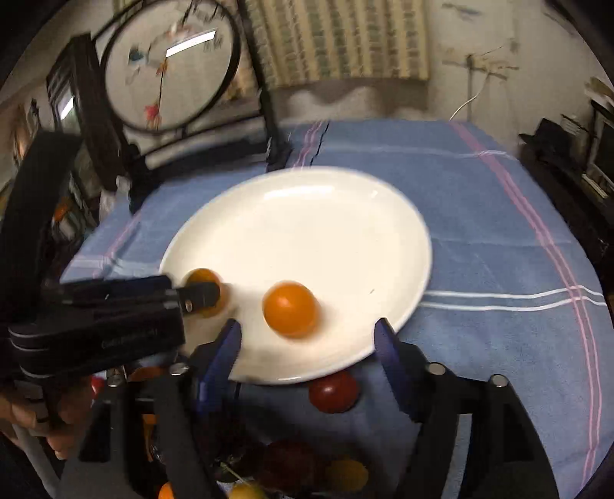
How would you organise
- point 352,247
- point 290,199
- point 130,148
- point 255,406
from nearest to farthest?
point 255,406
point 352,247
point 290,199
point 130,148

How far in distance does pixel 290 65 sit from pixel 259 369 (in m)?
1.040

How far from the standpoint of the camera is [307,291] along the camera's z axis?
15.9cm

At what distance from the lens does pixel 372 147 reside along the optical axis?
38.7cm

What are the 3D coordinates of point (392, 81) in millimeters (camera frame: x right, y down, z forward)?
(347, -741, 722)

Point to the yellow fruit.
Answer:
(203,277)

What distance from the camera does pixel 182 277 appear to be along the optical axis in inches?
8.56

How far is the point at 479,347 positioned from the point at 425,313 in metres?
0.055

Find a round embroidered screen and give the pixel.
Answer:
(169, 69)

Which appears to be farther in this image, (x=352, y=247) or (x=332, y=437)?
(x=352, y=247)

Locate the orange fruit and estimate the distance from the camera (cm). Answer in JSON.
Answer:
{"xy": [291, 309], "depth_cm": 14.7}

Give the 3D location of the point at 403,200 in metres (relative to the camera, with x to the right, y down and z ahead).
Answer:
(0.093, -0.060, 0.215)

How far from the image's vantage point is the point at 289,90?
82.5 cm

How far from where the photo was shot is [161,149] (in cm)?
37.6

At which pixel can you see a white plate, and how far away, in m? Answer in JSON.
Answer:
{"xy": [307, 177], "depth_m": 0.285}

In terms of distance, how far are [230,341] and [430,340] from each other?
0.139 metres

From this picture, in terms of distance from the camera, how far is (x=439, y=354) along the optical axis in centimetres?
14.3

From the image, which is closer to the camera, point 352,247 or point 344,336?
point 344,336

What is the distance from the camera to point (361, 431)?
0.119m

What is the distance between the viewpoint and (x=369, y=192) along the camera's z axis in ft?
0.808

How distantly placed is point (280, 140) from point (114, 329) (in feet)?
1.290
